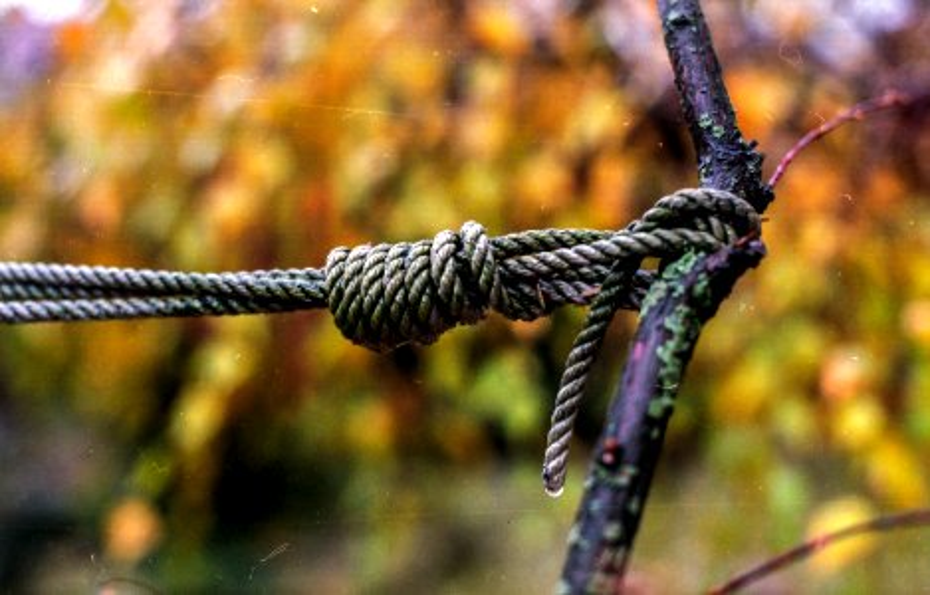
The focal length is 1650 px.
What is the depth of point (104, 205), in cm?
84.5
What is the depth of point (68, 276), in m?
0.448
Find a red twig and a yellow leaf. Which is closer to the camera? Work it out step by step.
Red twig: pixel (837, 121), depth ≈ 37.0 cm
Yellow leaf: pixel (837, 522), depth ≈ 80.1 cm
Compare the depths: 37.0 < 80.1
Closer: red twig
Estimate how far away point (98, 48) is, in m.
0.825
